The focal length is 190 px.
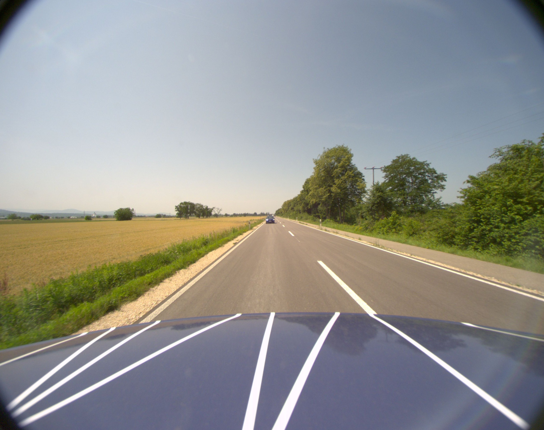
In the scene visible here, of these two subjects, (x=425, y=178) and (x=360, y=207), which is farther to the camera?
(x=425, y=178)

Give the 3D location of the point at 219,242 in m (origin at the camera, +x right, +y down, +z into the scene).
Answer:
(-3.36, 1.60, 11.98)

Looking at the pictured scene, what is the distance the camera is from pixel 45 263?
401 inches

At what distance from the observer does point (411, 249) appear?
10.6m

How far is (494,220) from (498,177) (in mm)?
3152

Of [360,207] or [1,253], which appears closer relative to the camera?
[1,253]

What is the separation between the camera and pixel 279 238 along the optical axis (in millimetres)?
13445

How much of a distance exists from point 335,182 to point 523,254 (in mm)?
35160

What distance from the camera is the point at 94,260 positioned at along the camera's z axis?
10.3m

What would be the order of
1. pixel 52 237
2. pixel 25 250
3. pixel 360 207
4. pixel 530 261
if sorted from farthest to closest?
1. pixel 360 207
2. pixel 52 237
3. pixel 25 250
4. pixel 530 261

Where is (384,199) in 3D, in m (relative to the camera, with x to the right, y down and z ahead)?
(14.35, -2.22, 24.61)

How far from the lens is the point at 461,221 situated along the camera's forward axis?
10237mm

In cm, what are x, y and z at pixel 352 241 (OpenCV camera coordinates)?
(507, 154, 1218)

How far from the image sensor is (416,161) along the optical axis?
1600 inches

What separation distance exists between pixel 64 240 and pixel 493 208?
33.1m

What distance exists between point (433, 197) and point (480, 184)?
4331cm

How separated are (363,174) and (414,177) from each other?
1412cm

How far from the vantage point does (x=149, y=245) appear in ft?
49.7

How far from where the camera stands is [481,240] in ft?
28.6

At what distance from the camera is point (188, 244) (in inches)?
419

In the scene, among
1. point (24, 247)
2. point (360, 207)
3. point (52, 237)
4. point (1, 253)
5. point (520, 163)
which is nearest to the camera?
point (520, 163)

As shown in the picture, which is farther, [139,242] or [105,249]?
[139,242]

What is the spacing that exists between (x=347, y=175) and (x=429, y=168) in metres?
20.0
